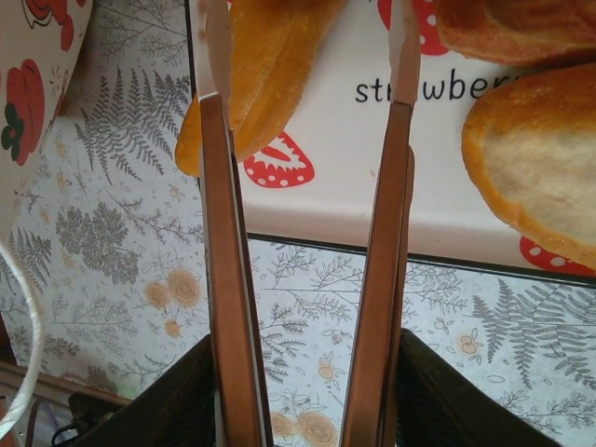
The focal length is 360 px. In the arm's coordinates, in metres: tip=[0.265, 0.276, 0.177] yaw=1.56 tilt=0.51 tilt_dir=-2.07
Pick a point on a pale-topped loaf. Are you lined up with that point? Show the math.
Pale-topped loaf: at (539, 168)
Going straight down, the gripper lands at: (306, 348)
Offset right in the picture ≈ 0.060 m
Offset up in the picture ≈ 0.040 m
Picture right, in the arm's axes = (cos(yaw), sin(yaw)) = (cos(1.56), sin(1.56)) = (0.011, 1.000)
Picture up, in the arm's axes = (-sin(yaw), cos(yaw)) = (-1.000, 0.011)
Move = offset right × picture right + offset up × picture up = 0.060 × (0.011, 1.000) + 0.040 × (-1.000, 0.011) = (-0.039, 0.060) m
Target = tip + move = (0.265, 0.276) + (-0.039, 0.060) = (0.226, 0.336) m
Length of the move = √((-0.039)² + 0.060²) = 0.072 m
Lined up (within 0.02 m)? 0.072 ≥ 0.02, so no
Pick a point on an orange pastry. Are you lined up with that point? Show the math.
Orange pastry: at (271, 65)
Going straight down, the gripper lands at: (306, 348)
Offset right in the picture ≈ -0.072 m
Offset up in the picture ≈ 0.093 m
Picture right, in the arm's axes = (cos(yaw), sin(yaw)) = (cos(1.56), sin(1.56)) = (0.011, 1.000)
Picture up, in the arm's axes = (-sin(yaw), cos(yaw)) = (-1.000, 0.011)
Move = offset right × picture right + offset up × picture up = -0.072 × (0.011, 1.000) + 0.093 × (-1.000, 0.011) = (-0.094, -0.071) m
Target = tip + move = (0.265, 0.276) + (-0.094, -0.071) = (0.171, 0.205) m
Length of the move = √((-0.094)² + (-0.071)²) = 0.118 m
Lined up (within 0.02 m)? 0.118 ≥ 0.02, so no
